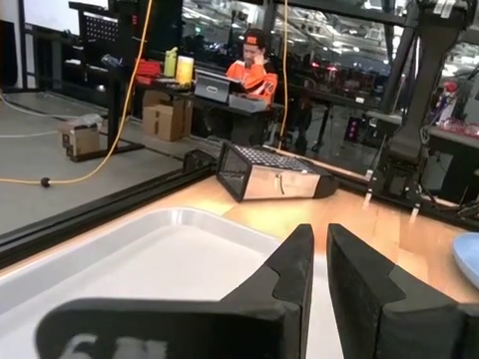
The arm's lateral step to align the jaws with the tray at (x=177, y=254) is 15 centimetres left.
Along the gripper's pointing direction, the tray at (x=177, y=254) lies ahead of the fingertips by 24 centimetres.
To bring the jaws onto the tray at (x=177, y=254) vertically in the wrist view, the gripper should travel 16 centimetres down.
